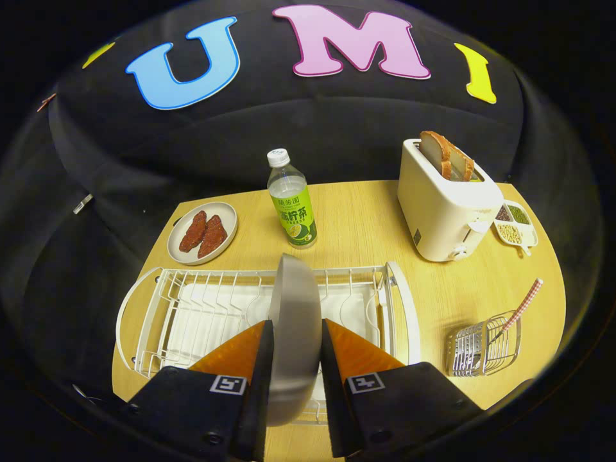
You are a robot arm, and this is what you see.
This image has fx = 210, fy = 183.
- Measure how much further back the wooden table at (369,218) is relative to the cream toaster at (446,205). Give it in inches. Number only.
= 7.7
- Less than 1.3 inches between the lens and point (366,384)?
= no
- Distance of point (213,157) from the lens? Give it in inches. Number only.
= 20.7
- How far is the green-labelled bottle at (292,203) away from the wooden table at (369,218)? Give it in inches. Number only.
= 7.7
- What's the depth of the green-labelled bottle at (292,203) in this frame? Give it in inches. Number only.
= 12.4
- Which lies at a shorter distance from the camera: point (275,110) or point (159,308)?
= point (159,308)
